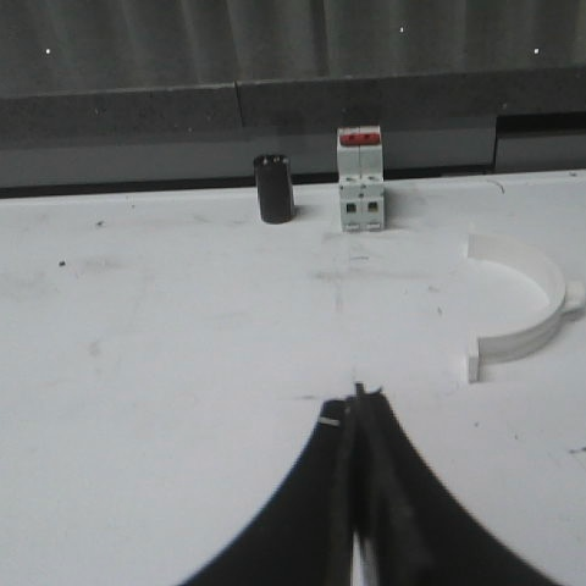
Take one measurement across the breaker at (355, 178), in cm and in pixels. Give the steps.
Real size ≈ 3.5 cm
Edges: (338, 180), (382, 177)
Apparent size = √((382 − 338)² + (180 − 177)²) = 44 px
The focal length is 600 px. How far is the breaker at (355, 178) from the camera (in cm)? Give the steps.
Depth = focal length × real size ÷ apparent size = 600 × 3.5 ÷ 44 = 47.7 cm
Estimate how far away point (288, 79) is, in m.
0.52
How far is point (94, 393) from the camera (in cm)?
35.4
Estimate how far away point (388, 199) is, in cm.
53.7
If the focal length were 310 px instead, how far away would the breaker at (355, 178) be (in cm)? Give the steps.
Depth = focal length × real size ÷ apparent size = 310 × 3.5 ÷ 44 = 24.7 cm
